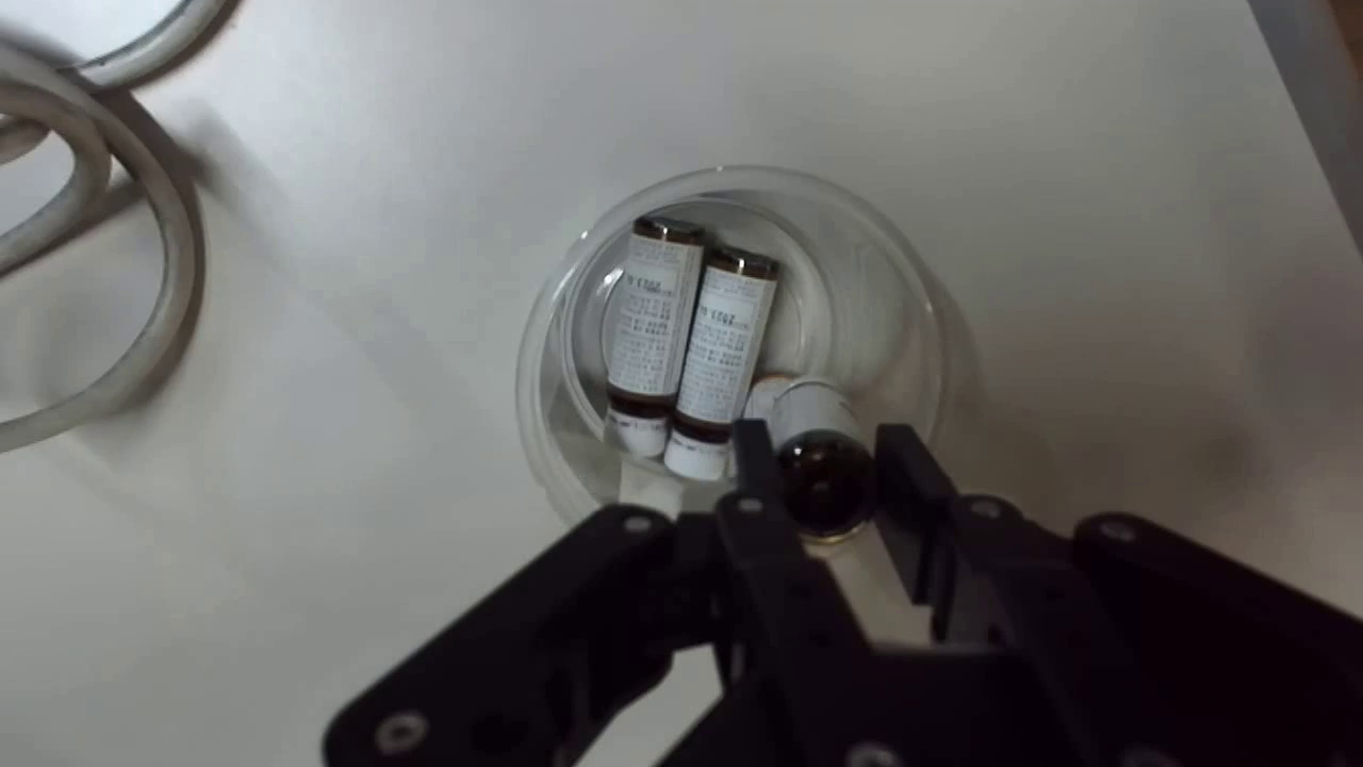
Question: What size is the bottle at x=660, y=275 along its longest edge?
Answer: 8.2 centimeters

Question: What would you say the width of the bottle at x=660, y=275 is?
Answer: 2.4 centimeters

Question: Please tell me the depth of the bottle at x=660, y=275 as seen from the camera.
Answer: 25.0 centimeters

